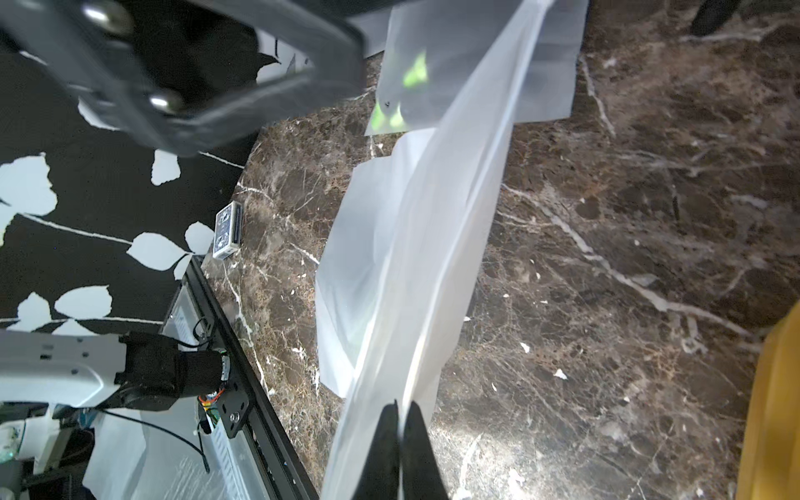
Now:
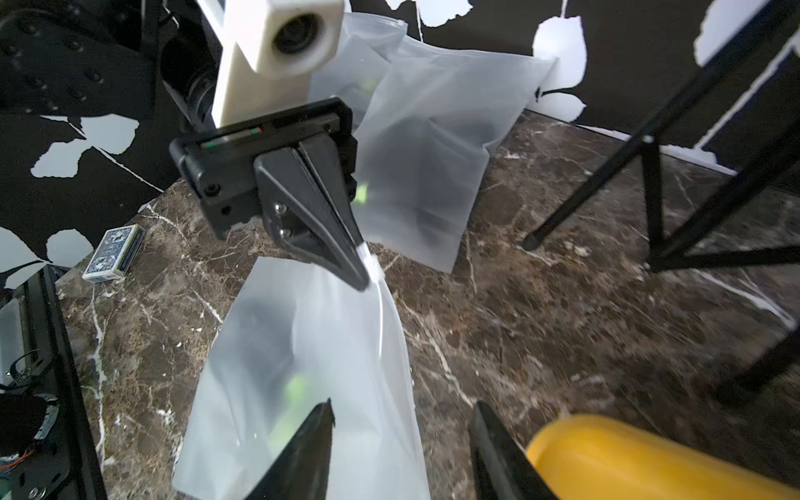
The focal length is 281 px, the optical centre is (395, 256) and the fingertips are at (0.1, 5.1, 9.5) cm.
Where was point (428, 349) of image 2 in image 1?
[551, 231]
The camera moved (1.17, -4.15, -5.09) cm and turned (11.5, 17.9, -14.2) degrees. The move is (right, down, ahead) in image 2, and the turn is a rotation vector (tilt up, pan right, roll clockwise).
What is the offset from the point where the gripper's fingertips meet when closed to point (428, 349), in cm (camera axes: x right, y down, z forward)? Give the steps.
Same point in image 1: (551, 231)
Lens distortion: small, but non-square pixels can throw off triangulation
Depth by eye ≈ 30.5 cm
Right of the camera ≈ 3.5 cm
Down from the camera ≈ 9.4 cm
From the fingertips = (right, down, depth) - fingertips = (3.5, 9.4, 30.5) - (0.1, 5.1, 9.5) = (3.4, 4.3, 21.0) cm
Between the fingers? no
